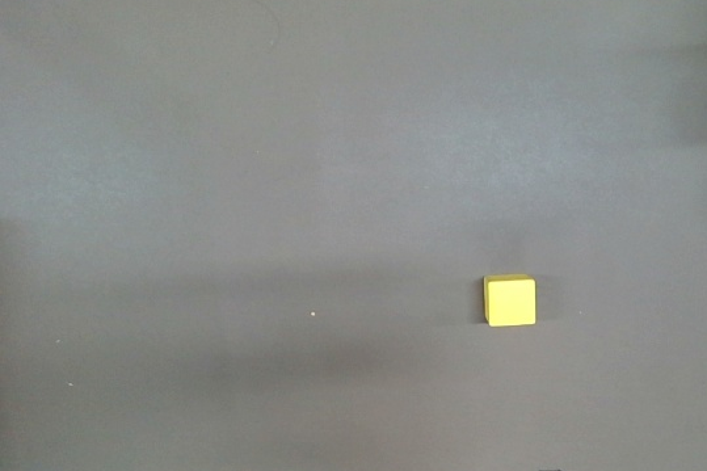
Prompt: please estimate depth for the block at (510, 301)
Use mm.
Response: 538 millimetres from the camera.

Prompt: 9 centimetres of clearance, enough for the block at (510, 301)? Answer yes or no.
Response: yes

